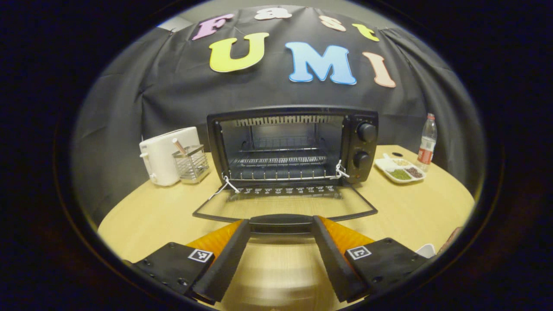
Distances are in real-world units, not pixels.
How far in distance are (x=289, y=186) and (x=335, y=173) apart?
4.39 inches

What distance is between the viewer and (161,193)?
31.0 centimetres

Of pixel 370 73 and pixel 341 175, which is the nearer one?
pixel 341 175

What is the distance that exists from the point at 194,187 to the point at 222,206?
15.3 cm

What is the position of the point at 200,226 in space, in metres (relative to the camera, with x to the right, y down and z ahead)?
(-0.145, 0.146, 0.205)

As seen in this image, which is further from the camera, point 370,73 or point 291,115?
point 370,73

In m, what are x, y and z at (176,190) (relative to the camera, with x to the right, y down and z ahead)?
(-0.305, 0.110, 0.331)

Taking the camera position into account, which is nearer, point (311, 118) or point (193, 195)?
point (311, 118)

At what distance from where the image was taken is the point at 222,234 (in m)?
0.106

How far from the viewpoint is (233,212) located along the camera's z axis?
0.245 m

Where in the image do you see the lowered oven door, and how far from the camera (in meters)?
(285,207), 0.255 meters

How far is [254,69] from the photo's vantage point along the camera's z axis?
54.3 centimetres

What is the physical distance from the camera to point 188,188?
1.120ft

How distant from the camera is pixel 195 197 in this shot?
30.0 cm

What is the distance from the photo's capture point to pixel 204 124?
63.0cm

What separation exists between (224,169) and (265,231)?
0.203m

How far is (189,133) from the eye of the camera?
1.431 feet

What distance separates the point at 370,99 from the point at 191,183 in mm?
920
